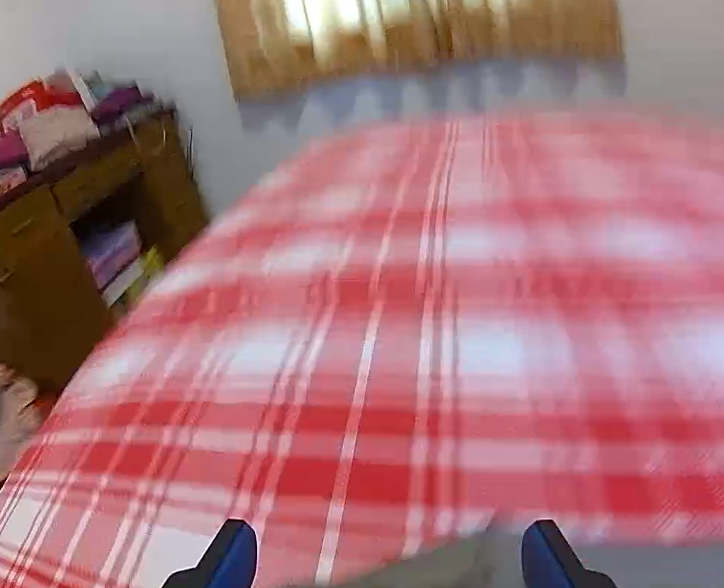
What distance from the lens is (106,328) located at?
4.726 ft

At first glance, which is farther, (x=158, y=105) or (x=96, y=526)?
(x=158, y=105)

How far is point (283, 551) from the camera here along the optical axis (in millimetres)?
184

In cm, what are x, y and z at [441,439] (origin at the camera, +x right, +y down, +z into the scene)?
(4.0, 7.2, 22.3)

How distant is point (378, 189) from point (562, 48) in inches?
54.39

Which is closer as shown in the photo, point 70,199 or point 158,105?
point 70,199

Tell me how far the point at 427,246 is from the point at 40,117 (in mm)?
1771

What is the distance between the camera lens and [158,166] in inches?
70.79

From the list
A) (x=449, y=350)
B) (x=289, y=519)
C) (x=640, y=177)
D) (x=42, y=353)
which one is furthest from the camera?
(x=42, y=353)

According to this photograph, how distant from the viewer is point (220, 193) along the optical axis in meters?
2.13

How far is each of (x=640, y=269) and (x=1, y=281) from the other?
4.714 feet

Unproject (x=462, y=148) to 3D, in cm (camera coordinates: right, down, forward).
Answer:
(15.9, -24.7, 74.0)

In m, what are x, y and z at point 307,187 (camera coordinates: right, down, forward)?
(-0.082, -0.164, 0.700)

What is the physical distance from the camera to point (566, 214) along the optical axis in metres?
0.43

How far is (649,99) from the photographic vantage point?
1520mm

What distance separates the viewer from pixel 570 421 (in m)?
0.21

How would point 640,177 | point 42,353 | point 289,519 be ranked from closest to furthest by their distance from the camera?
point 289,519 < point 640,177 < point 42,353

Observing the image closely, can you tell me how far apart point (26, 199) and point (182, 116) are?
95.9 centimetres

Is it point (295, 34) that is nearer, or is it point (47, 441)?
point (47, 441)

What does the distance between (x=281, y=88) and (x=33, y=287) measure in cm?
117.7

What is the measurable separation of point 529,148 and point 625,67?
1296mm

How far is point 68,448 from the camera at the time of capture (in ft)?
0.95

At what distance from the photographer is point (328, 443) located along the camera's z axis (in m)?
0.24
